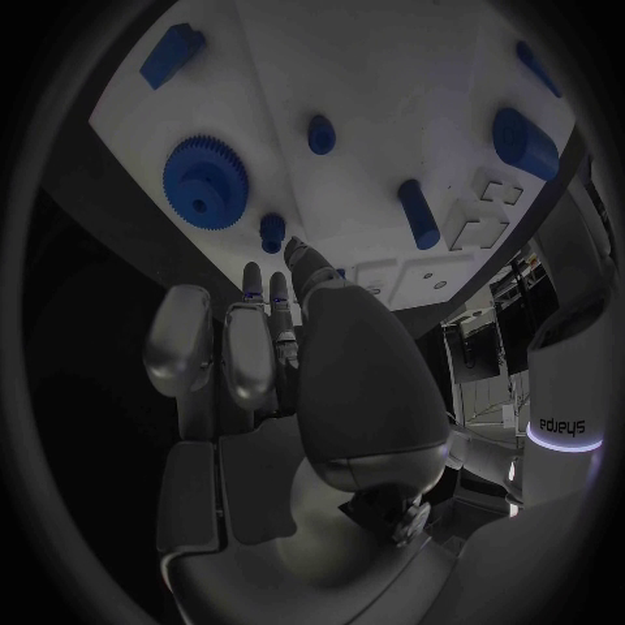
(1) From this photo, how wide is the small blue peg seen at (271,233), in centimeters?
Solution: 2.0 centimeters
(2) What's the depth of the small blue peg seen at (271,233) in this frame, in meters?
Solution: 0.128 meters
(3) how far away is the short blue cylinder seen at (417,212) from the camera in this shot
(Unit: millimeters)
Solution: 90 millimeters
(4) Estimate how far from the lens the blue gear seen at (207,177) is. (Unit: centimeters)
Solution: 8.4 centimeters
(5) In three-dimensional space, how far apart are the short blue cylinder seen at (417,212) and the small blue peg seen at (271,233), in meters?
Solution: 0.104 meters
